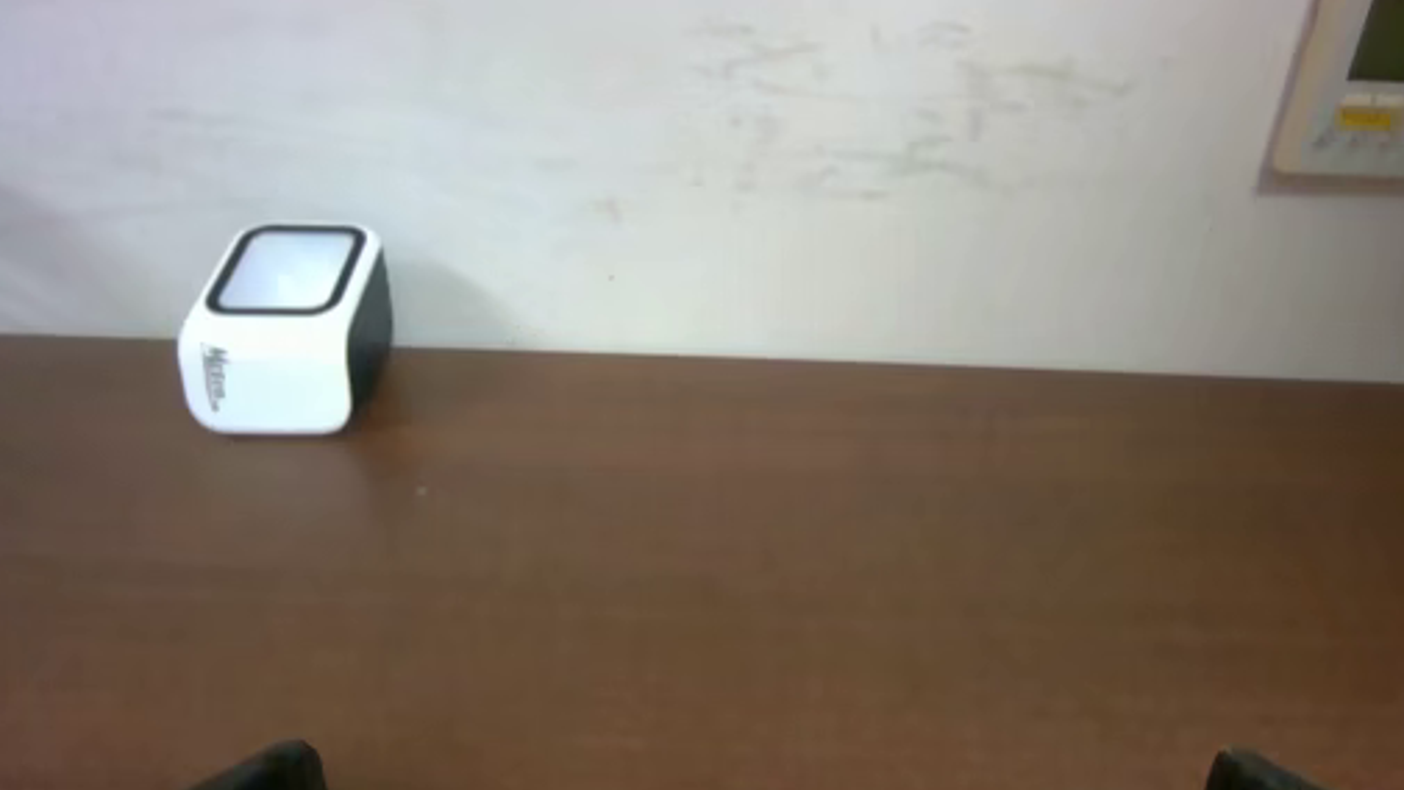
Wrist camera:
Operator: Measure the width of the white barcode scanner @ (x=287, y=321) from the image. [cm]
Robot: 11.6
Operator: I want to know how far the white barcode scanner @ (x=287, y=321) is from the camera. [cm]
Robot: 49.3
